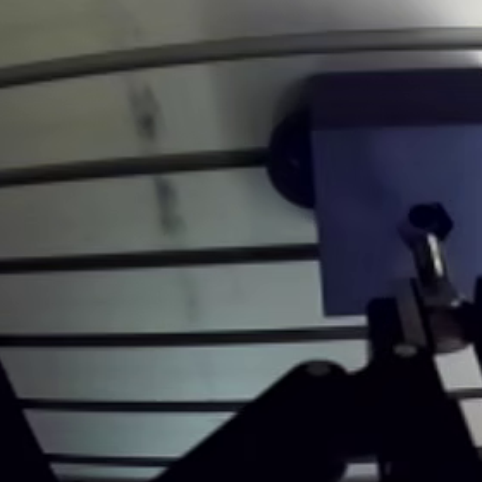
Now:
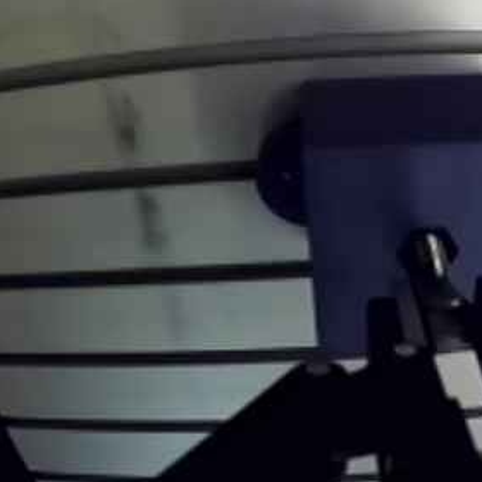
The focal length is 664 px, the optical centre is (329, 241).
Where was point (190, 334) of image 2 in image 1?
[203, 315]
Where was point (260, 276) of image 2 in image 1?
[271, 258]
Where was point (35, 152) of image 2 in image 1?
[60, 140]
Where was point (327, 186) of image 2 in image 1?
[335, 165]
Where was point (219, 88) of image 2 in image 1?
[234, 81]
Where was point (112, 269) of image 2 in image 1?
[130, 253]
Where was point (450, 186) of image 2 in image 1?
[446, 165]
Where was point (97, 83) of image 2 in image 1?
[120, 76]
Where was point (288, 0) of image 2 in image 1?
[298, 0]
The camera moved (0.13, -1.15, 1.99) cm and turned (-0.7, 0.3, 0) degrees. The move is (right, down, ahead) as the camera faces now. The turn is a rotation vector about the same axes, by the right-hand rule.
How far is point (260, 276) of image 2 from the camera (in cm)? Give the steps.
Same point in image 1: (271, 258)
Lens distortion: small
Corrected for the turn = (271, 258) rotated by (0.7, -0.3, 0) degrees = (268, 250)
Parallax in y = 250 - 276 = -26 px
Pixels from centre = 250 - 241 = 9 px
Depth = (focal length * move down - pixels from centre * move ahead) / parallax = (664 * (-1.15) - 9 * 1.99) / (-26) = (-763.6 - 17.91) / (-26) = -781.51 / (-26) = 30.1 cm
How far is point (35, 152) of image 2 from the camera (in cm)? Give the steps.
Same point in image 1: (60, 140)
Lens distortion: too large to triangulate
Depth by eye: about 26.3 cm
